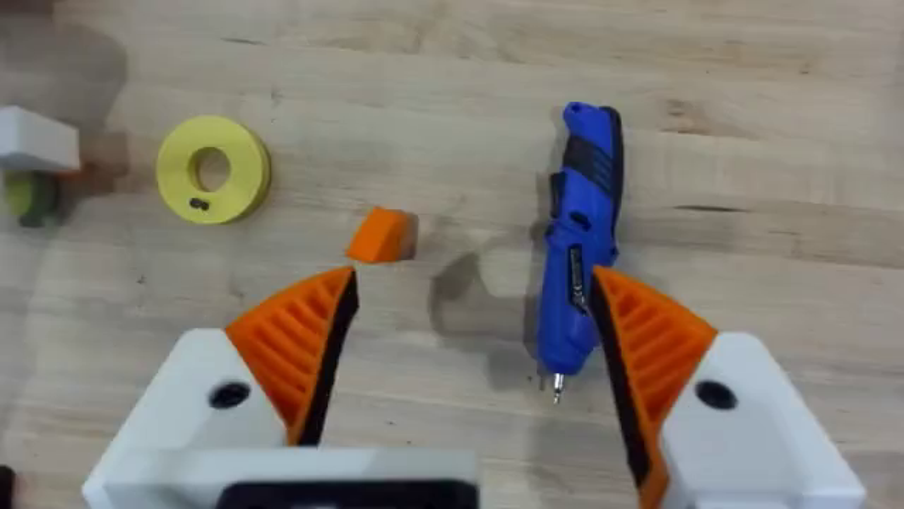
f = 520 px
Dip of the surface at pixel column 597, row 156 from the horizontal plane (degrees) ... 4°
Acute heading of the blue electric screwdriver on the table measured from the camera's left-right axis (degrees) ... 85°
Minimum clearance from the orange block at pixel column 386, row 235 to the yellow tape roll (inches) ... 4.0 in
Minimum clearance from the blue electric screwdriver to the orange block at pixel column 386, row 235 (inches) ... 4.0 in
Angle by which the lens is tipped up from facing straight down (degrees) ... 4°
